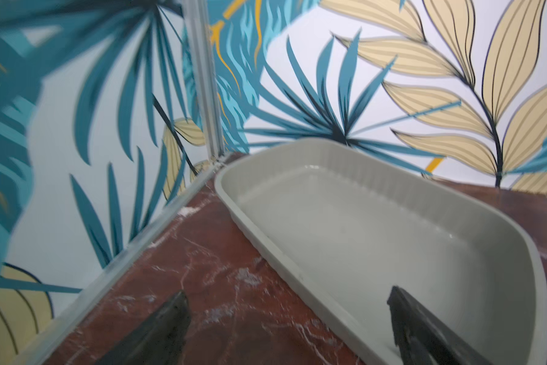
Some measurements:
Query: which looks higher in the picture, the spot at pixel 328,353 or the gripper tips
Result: In the picture, the gripper tips appear higher than the spot at pixel 328,353.
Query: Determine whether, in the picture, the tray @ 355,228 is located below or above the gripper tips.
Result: The tray @ 355,228 appears above the gripper tips in the picture.
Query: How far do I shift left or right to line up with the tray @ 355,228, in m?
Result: Around 0.102 m to the right.
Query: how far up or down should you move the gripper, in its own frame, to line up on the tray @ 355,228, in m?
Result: It's 0.114 m down.
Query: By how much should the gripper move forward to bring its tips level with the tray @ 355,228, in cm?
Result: Approximately 18.7 cm.
